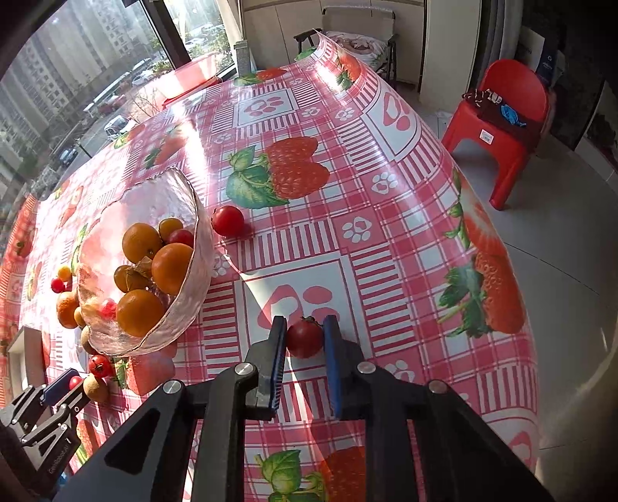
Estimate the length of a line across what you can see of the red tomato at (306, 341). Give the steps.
Physical size ≈ 1.9 cm
Opposite edges: (294, 322), (315, 354)
Size in pixels = √((315 - 294)² + (354 - 322)²) = 38 px
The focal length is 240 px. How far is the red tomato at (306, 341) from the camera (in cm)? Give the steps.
Distance = focal length × physical size / size in pixels = 240 × 1.9 / 38 = 12.0 cm
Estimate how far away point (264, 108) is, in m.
0.232
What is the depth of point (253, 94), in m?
0.254
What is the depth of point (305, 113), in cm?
21.1
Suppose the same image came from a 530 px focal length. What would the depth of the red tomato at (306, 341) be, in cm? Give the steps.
Distance = focal length × physical size / size in pixels = 530 × 1.9 / 38 = 26.5 cm
